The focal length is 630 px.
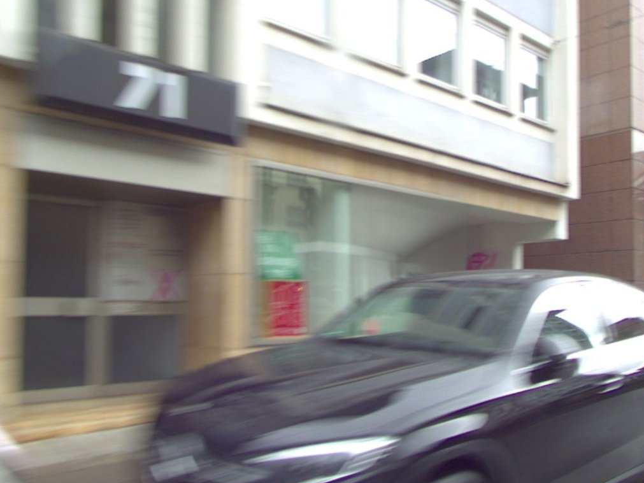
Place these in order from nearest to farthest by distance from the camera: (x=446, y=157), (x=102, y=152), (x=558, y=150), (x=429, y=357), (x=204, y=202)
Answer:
(x=429, y=357)
(x=102, y=152)
(x=204, y=202)
(x=446, y=157)
(x=558, y=150)

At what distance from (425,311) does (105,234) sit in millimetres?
3869

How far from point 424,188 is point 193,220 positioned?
340 cm

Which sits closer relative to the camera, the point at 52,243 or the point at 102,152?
the point at 102,152

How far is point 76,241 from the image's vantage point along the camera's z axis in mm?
6842

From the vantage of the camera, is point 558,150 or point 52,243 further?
point 558,150

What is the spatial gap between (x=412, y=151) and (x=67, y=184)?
14.6ft

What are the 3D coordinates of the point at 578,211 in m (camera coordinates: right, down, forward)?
(6.00, -0.67, 14.92)

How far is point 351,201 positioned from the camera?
27.2 feet

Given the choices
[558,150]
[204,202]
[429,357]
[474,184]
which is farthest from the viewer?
[558,150]

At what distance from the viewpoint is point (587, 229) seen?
48.3 ft

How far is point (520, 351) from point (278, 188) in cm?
430

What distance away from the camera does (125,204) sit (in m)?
7.16

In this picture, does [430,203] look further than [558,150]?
No

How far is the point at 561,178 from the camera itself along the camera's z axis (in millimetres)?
11813

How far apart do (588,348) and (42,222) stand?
5406mm

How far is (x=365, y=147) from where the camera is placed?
835cm

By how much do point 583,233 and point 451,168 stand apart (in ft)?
22.1

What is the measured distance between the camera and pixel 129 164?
619cm

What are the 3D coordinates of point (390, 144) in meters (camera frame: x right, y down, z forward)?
(0.89, -1.22, 8.45)

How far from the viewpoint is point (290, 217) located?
8.44 meters

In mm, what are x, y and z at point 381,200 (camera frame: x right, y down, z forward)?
(889, -584, 9589)

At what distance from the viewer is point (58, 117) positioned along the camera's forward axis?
228 inches
